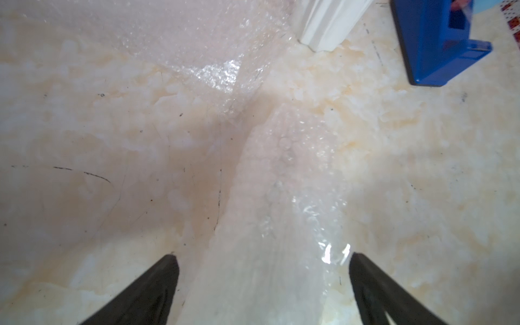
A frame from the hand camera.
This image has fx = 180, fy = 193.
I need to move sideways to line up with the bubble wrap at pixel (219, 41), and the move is 1.9 in left.
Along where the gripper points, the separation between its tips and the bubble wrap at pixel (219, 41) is 7.2 in.
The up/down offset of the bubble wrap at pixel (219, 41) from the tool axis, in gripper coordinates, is 4.3 in up.
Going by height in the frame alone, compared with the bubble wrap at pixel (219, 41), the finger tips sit lower.
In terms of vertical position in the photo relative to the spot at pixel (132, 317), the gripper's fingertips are further up.
